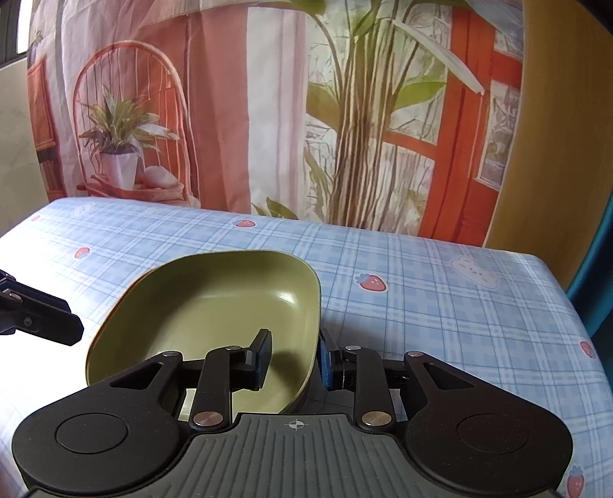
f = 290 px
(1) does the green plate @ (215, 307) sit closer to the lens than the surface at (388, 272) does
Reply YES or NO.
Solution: YES
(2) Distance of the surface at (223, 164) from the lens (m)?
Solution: roughly 0.467 m
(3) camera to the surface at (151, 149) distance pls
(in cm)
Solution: roughly 48.1 cm
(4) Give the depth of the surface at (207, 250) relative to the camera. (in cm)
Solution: roughly 31.3 cm
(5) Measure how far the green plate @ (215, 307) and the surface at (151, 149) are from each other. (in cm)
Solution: roughly 45.0 cm
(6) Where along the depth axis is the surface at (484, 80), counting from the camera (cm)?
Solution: roughly 25.2 cm
